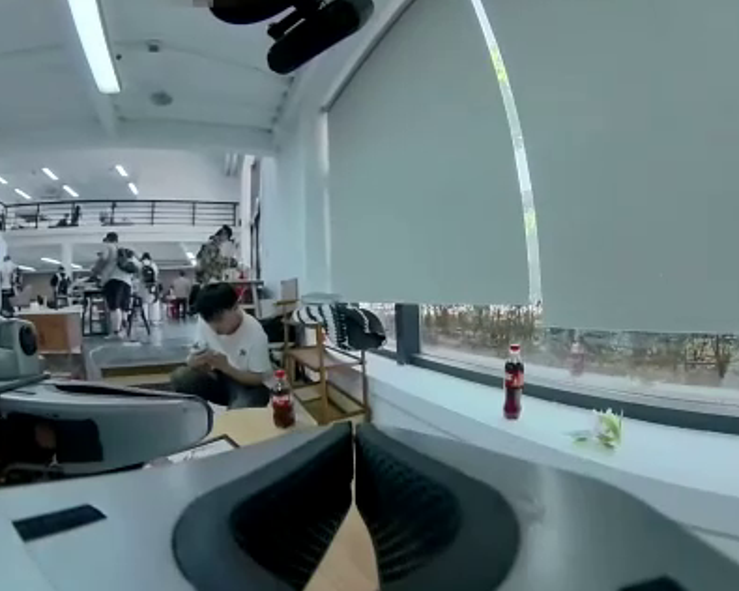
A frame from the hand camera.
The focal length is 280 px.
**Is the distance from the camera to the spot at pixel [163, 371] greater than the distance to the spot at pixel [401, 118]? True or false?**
True.

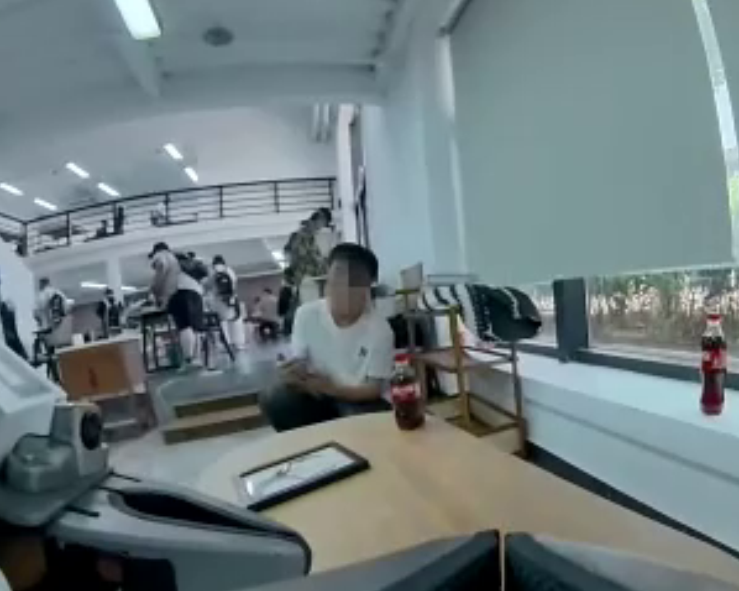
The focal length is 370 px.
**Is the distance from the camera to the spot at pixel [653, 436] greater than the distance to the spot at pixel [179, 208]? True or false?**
False.

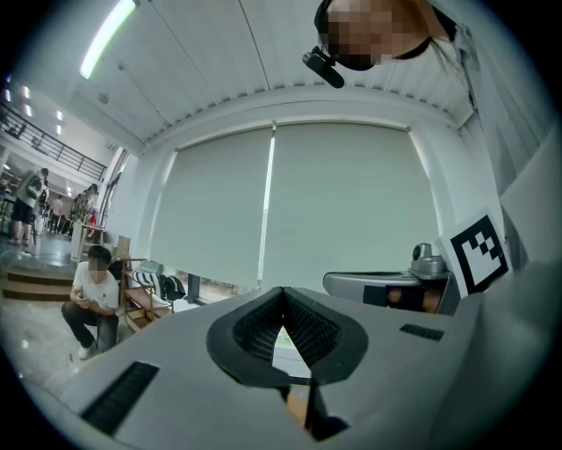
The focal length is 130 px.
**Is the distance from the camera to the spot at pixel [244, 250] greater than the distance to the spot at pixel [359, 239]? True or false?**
True.

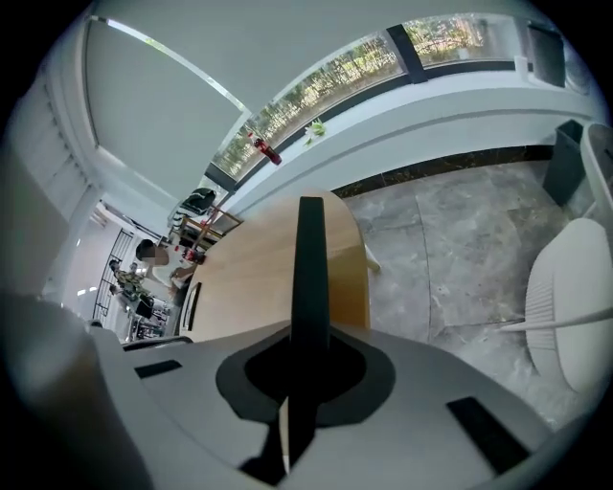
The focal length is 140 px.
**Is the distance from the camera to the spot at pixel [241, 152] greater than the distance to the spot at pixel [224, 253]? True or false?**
True.

